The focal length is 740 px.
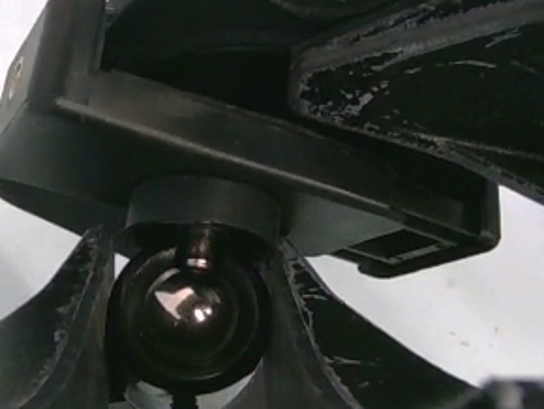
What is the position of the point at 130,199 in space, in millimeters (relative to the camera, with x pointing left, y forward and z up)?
(25, 129, 1)

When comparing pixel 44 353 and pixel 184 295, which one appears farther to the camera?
pixel 184 295

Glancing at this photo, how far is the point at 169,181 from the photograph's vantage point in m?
0.124

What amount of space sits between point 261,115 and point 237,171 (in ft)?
0.040

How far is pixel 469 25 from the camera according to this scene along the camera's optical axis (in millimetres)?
102

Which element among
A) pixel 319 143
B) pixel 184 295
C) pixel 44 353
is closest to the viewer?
pixel 44 353

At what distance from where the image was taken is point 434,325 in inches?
14.07

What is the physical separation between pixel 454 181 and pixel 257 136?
0.043m

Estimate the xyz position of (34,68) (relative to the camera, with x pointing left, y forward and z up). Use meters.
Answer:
(0.037, 0.110, 0.021)

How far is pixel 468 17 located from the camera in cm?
10.2

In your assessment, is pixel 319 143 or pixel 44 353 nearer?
pixel 44 353

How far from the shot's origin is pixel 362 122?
0.123m

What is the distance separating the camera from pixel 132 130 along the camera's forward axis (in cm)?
11.3

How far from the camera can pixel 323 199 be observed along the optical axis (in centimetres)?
13.0

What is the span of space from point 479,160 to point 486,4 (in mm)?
29

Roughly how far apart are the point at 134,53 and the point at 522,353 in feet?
0.990

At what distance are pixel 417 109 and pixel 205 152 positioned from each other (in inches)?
1.35

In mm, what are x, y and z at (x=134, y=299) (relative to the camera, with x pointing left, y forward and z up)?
(20, 107, -14)

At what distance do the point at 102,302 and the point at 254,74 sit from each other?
4.6 cm

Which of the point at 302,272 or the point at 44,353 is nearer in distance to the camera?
the point at 44,353

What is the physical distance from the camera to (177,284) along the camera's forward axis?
0.386 ft

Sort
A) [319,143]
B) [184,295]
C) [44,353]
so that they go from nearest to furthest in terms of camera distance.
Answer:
[44,353], [184,295], [319,143]

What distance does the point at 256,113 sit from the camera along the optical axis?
128 mm
